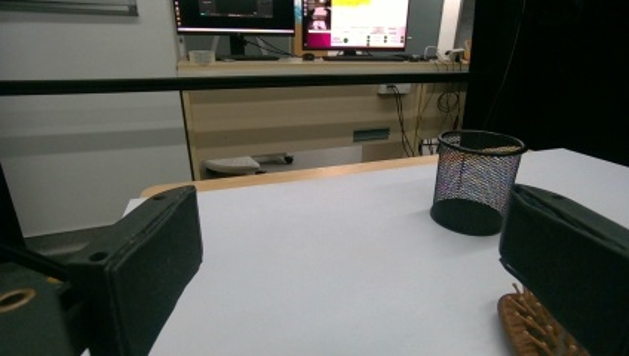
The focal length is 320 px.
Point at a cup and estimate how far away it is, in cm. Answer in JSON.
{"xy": [479, 153], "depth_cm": 31.8}
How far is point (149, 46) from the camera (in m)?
1.215
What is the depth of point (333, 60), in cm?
171.1
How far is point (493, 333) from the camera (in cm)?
23.2
